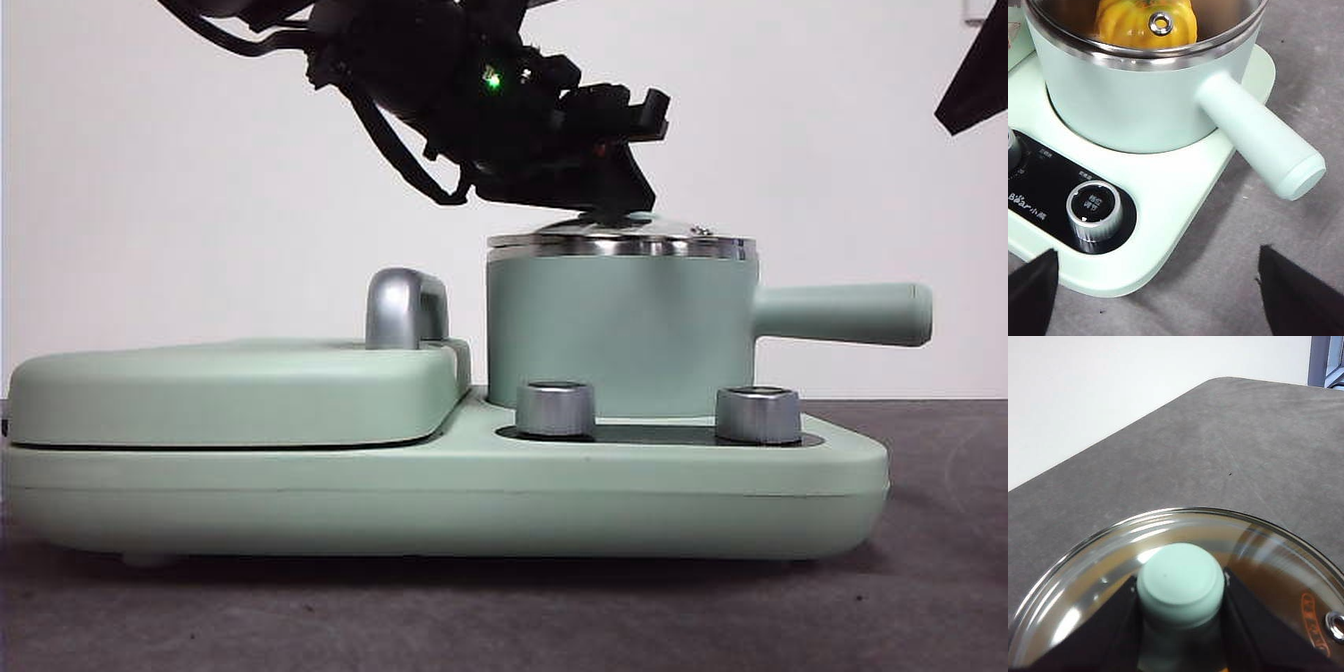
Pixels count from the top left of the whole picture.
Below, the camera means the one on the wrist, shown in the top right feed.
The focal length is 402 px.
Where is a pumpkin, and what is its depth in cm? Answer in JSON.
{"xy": [1145, 13], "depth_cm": 29.7}
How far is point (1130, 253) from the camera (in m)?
0.25
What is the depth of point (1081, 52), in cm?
22.2
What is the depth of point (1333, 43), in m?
0.45
